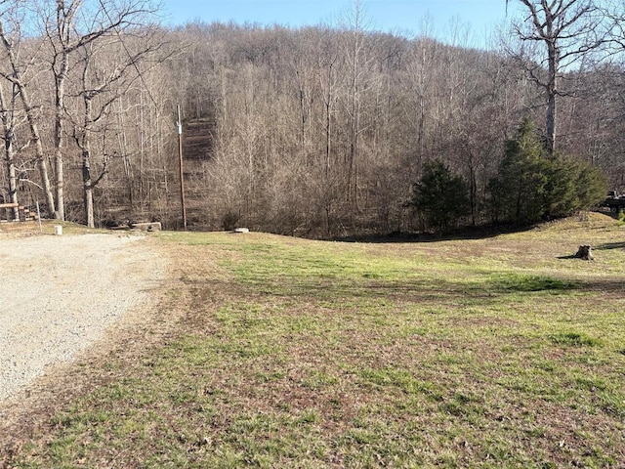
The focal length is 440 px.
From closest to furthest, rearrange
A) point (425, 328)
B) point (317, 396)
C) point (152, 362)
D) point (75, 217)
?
1. point (317, 396)
2. point (152, 362)
3. point (425, 328)
4. point (75, 217)

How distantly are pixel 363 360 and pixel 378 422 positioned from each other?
120cm

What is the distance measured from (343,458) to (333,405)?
27.4 inches

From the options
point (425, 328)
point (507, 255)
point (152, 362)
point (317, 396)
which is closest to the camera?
point (317, 396)

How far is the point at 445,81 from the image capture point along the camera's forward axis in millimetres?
33750

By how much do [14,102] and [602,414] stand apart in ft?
75.3

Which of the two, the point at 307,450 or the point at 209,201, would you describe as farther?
the point at 209,201

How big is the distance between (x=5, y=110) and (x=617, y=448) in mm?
19096

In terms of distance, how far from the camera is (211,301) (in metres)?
6.71

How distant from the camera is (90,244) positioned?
11.8m

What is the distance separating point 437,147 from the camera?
25797 mm

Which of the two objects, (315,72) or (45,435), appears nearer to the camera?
(45,435)

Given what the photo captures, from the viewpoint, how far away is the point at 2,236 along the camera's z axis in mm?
12578

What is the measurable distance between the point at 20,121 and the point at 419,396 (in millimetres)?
19761

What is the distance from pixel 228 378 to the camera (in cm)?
403

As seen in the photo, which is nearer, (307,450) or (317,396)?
(307,450)

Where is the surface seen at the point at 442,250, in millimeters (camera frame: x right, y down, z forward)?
(4284, 530, 14305)

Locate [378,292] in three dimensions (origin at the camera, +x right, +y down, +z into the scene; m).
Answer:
(1.13, 1.00, 7.49)

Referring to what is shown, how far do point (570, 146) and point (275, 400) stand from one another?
101ft

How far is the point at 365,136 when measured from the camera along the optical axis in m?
36.2

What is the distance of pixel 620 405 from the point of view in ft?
11.2

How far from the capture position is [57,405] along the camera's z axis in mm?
3643

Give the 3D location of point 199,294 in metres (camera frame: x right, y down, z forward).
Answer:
(-1.85, 0.98, 7.12)
